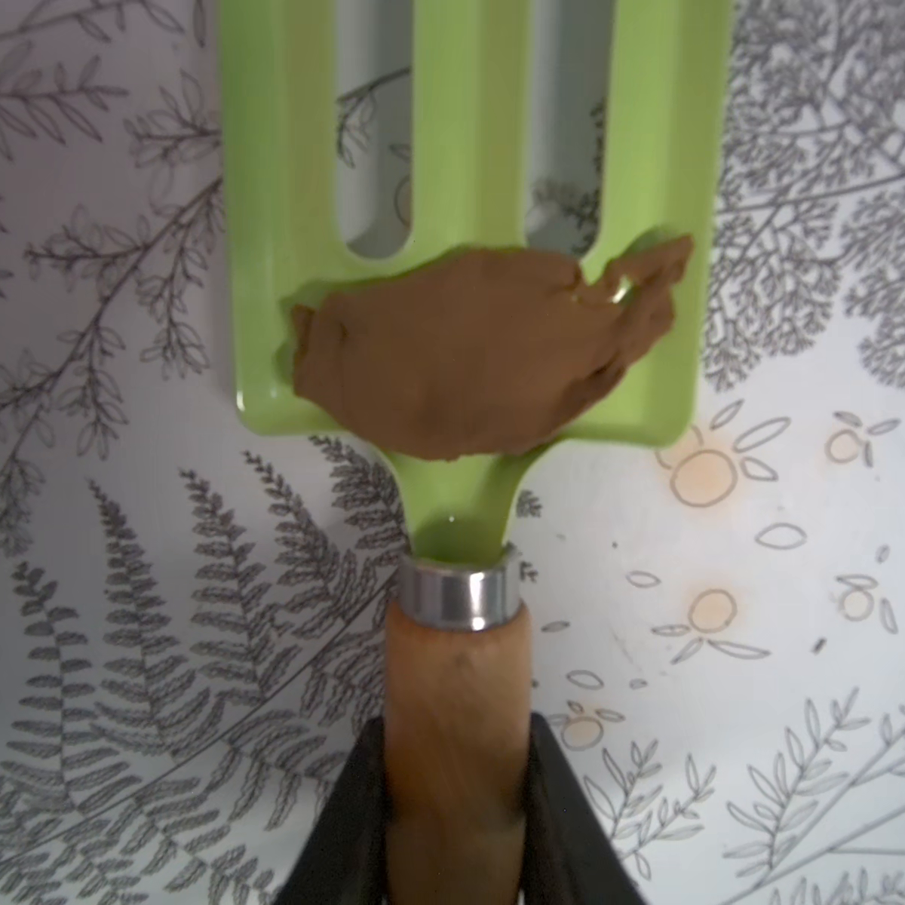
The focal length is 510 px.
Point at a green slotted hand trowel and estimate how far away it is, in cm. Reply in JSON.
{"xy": [291, 259], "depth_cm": 7.7}
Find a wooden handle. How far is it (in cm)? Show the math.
Position in the image: (457, 692)
Edges: (385, 754), (527, 756)
Size in pixels = sqrt((527 - 385)^2 + (756 - 754)^2) = 142 px
True size ≈ 2.1 cm
Depth = focal length * true size / size in pixels = 510 * 2.1 / 142 = 7.5 cm
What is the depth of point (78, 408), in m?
0.09
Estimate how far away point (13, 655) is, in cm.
10.2
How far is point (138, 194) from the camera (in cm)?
8.6
